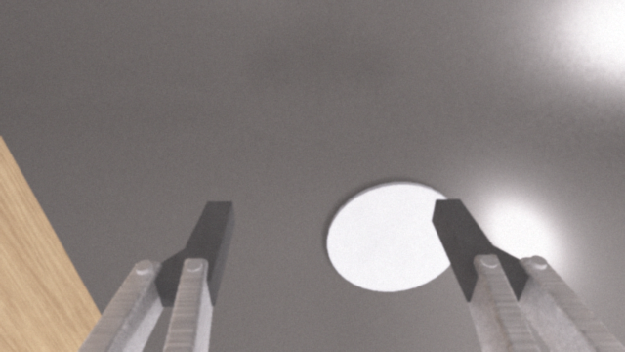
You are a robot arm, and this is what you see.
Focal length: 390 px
Operator: Where along the depth axis is the coaster seen at (388, 238), counting from the camera?
Robot: Its depth is about 281mm.
Operator: How far is the spot at (276, 240) away from the coaster seen at (388, 238)?
Robot: Close to 82mm.
Operator: please estimate depth for the spot at (300, 12)
Robot: The depth is 210mm.
Operator: Is the spot at (513, 123) farther from the camera than the spot at (276, 240), or is it the other way around?
Robot: The spot at (276, 240), it's more distant.
Operator: When you look at this picture and think about how far things are from the camera, which would you say is nearer, the spot at (255, 171) or the spot at (366, 276)?
Robot: The spot at (255, 171), by the look of it.
Operator: What's the straight distance from the spot at (255, 171) over to the spot at (366, 276)?
Robot: Around 121mm, point to point.
Operator: Estimate the distance between the camera and the spot at (414, 188).
Robot: 261mm from the camera.
Operator: what depth is the spot at (280, 251) at
Robot: It's about 292mm away.
